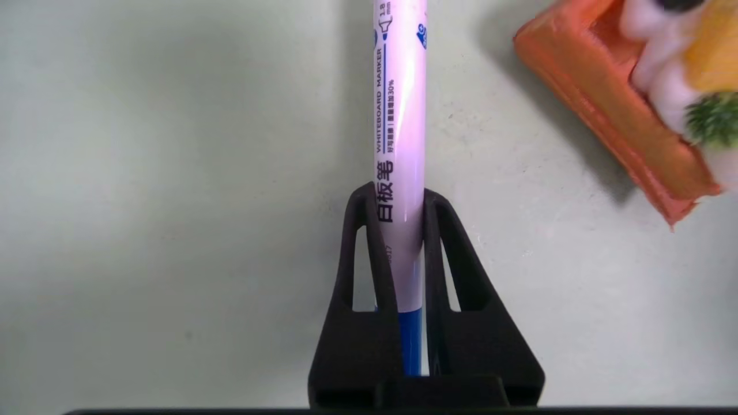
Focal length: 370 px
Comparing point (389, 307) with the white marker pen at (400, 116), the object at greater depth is the white marker pen at (400, 116).
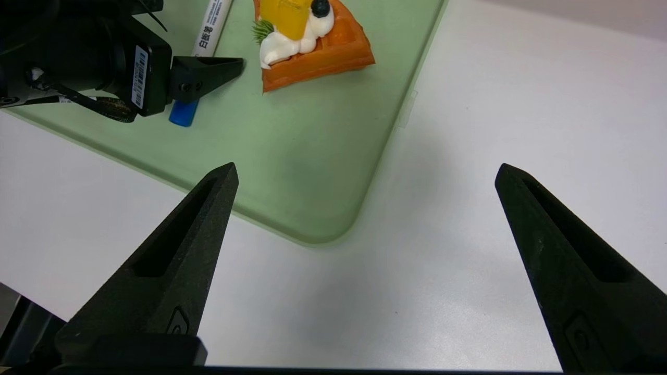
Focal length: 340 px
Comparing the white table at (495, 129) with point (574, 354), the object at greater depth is the white table at (495, 129).
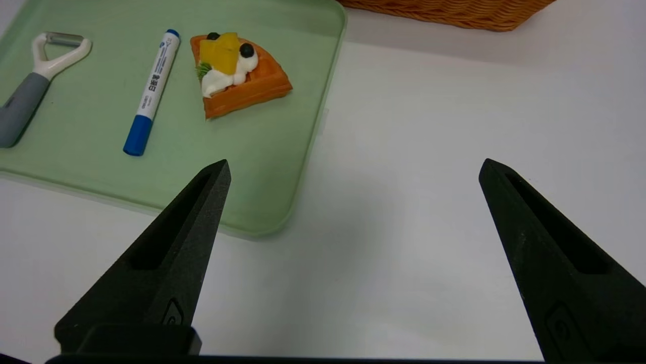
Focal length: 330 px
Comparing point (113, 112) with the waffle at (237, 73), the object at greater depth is point (113, 112).
